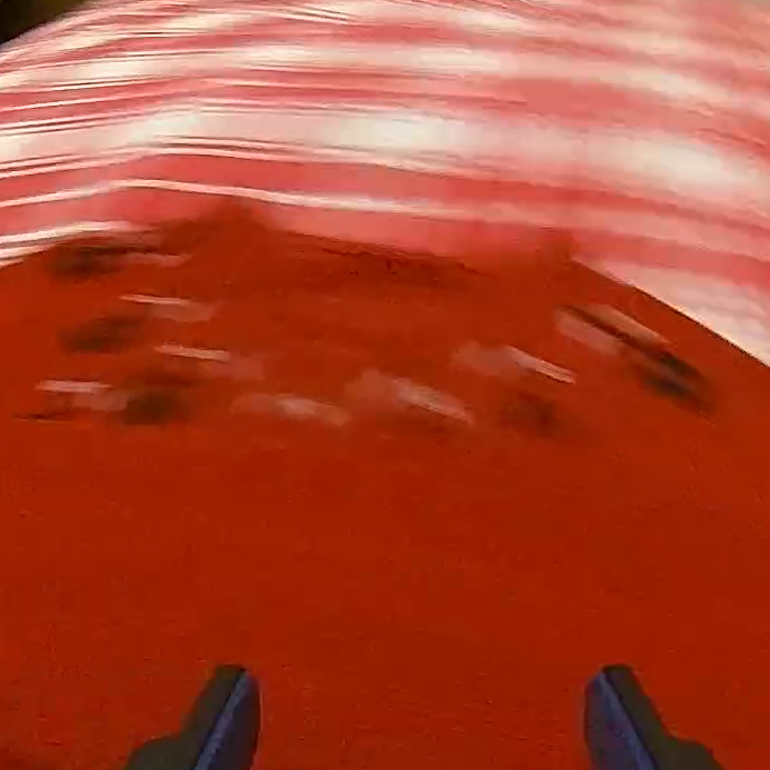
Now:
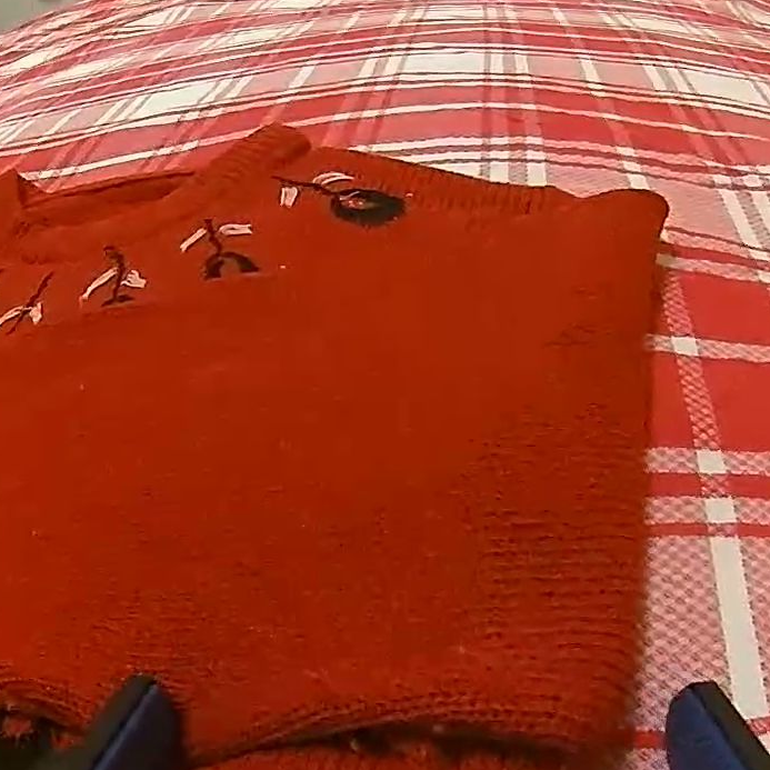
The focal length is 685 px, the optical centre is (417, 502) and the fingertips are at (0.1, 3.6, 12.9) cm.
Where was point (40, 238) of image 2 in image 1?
[286, 298]
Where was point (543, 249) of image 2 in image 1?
out of view
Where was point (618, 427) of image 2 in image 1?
out of view
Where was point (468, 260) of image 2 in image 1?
[767, 469]
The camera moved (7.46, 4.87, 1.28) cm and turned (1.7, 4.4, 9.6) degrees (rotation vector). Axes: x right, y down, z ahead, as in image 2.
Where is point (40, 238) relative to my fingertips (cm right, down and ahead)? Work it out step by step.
Same point in image 1: (286, 298)
Lens distortion: too large to triangulate
Estimated depth ≈ 23.6 cm
Right of the camera ≈ -15.6 cm
Down from the camera ≈ -10.9 cm
From the fingertips = (right, down, depth) - fingertips = (-15.6, -10.9, 23.6) - (0.1, 3.6, 12.9) = (-15.7, -14.5, 10.7) cm
If I closed now, would that point be between the fingertips? no
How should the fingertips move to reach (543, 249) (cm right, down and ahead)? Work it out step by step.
Same point in image 1: out of view, so can't triangulate
Estimated depth ≈ 17.8 cm
Right of the camera ≈ 3.5 cm
Down from the camera ≈ -7.0 cm
From the fingertips = (right, down, depth) - fingertips = (3.5, -7.0, 17.8) - (0.1, 3.6, 12.9) = (3.4, -10.6, 4.9) cm
If I closed now, would that point be between the fingertips? no
